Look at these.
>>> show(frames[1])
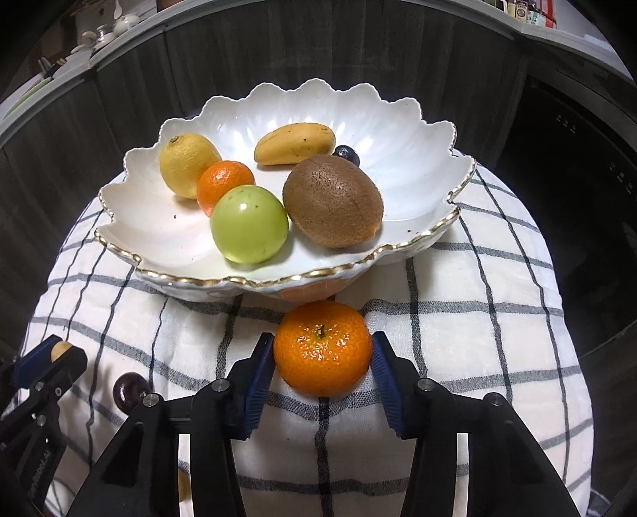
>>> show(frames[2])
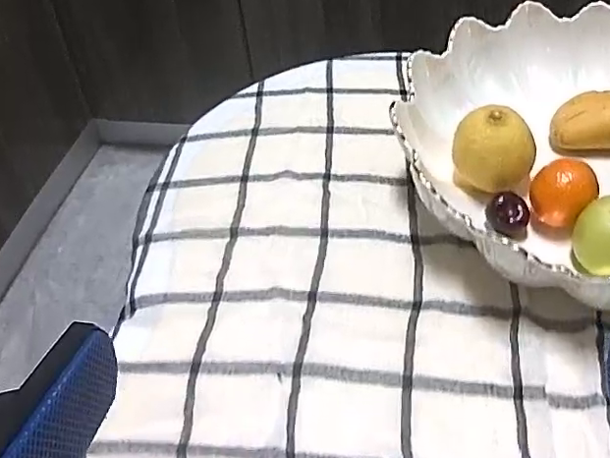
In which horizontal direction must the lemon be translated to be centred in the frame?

left

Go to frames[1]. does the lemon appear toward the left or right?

left

